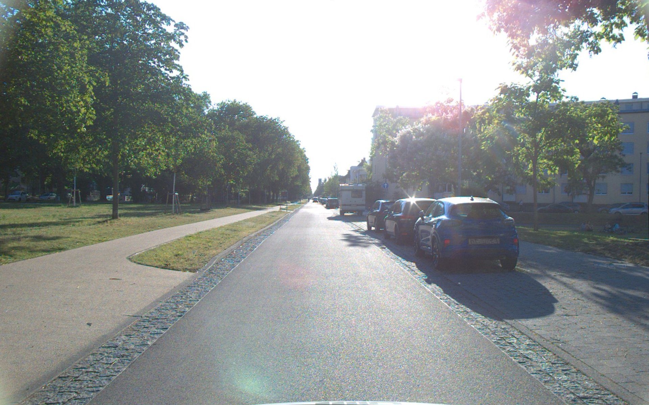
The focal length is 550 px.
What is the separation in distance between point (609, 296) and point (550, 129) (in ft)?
42.4

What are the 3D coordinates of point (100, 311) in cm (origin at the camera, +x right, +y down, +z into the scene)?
(-304, 143, 724)

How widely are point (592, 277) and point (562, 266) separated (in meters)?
1.56

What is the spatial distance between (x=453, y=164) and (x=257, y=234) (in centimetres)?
1255

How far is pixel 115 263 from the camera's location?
11.4 m

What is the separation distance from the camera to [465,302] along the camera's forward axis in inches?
328

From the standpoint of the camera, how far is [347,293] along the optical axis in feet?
28.6

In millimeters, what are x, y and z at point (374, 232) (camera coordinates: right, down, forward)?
(2002, 1426, 24644)

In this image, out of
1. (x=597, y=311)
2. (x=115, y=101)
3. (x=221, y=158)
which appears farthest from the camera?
(x=221, y=158)

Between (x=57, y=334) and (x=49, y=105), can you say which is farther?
(x=49, y=105)

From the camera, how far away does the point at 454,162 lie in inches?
1149

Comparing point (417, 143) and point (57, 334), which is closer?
point (57, 334)

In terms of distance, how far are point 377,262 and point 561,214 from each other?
49.8 metres

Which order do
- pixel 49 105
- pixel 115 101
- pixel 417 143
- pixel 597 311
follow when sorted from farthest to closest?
1. pixel 417 143
2. pixel 115 101
3. pixel 49 105
4. pixel 597 311

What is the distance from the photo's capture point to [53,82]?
12.2 m

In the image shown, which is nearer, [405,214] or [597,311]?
[597,311]

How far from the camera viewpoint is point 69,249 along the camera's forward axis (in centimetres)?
1354

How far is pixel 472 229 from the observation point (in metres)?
11.5

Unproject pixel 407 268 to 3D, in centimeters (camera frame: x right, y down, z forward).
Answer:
(174, 149, 1224)

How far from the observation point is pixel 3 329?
6.09m

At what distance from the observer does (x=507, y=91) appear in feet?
74.3

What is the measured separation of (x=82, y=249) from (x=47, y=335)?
26.7 feet

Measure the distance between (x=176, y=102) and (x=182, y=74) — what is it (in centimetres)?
111
